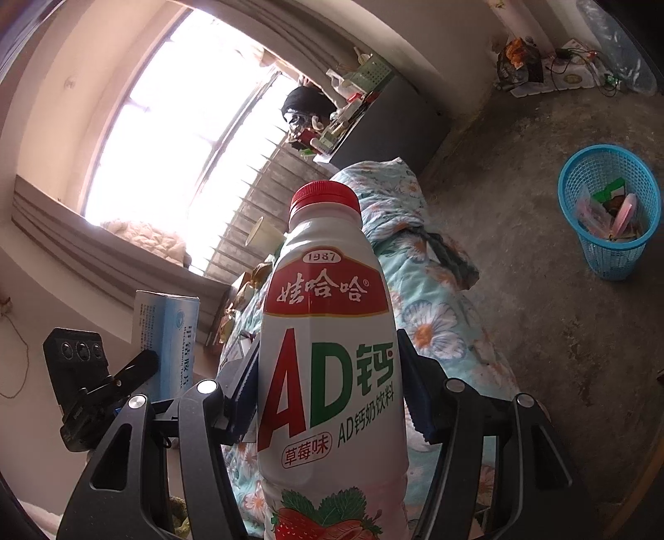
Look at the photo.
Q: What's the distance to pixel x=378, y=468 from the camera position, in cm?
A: approximately 6.9 cm
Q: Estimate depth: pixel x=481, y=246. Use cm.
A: approximately 70.1 cm
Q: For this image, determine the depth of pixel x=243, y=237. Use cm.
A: approximately 247.4 cm
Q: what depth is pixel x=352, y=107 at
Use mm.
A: approximately 1002 mm
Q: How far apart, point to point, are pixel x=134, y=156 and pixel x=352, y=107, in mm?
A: approximately 2320 mm
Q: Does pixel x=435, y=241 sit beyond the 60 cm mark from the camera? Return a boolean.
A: false
